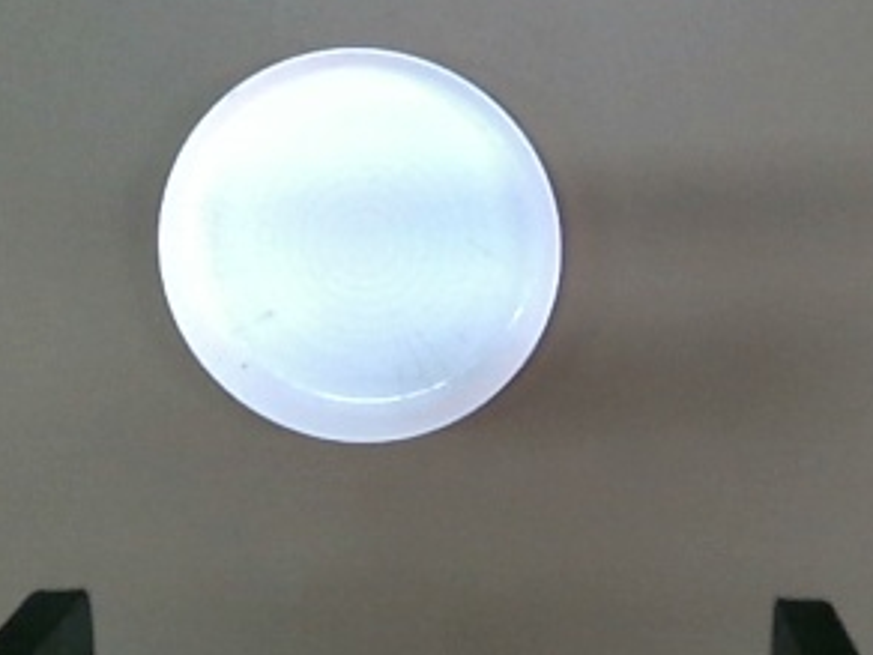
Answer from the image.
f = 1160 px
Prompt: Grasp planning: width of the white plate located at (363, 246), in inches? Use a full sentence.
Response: The span of the white plate located at (363, 246) from edge to edge is 7.2 inches.

